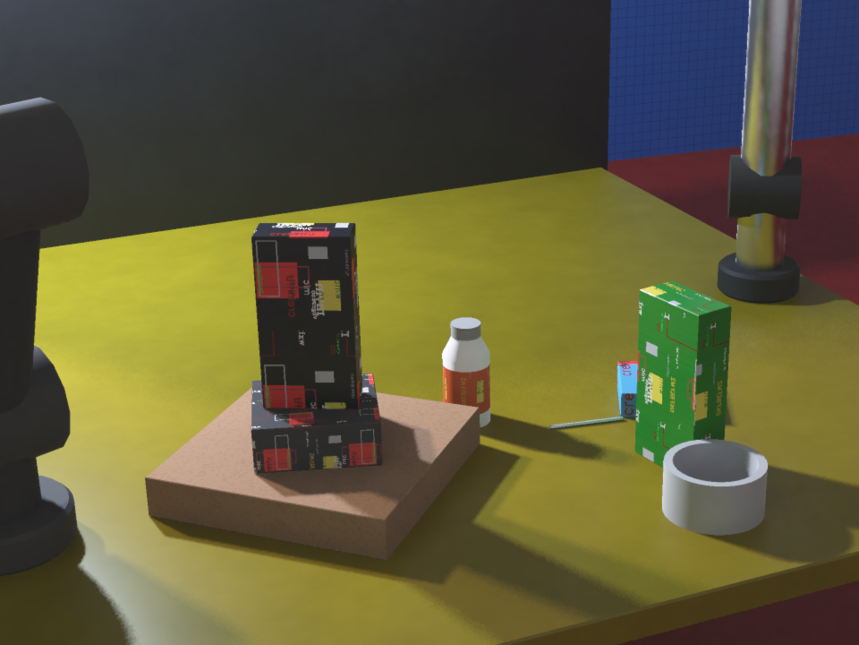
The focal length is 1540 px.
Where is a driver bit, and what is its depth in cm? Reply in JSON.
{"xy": [586, 423], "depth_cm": 155.7}
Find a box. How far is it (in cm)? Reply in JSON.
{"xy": [318, 496], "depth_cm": 134.9}
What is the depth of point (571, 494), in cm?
142.5
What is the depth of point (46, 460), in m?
1.51
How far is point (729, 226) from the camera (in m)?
3.98
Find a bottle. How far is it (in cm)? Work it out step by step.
Pixel: (467, 368)
Edge pixels: (466, 317), (466, 405)
Size in the image = 405 - 317 = 88 px
Real size ~ 8.8 cm
Distance = focal length * real size / size in the image = 1540 * 8.8 / 88 = 154.0 cm
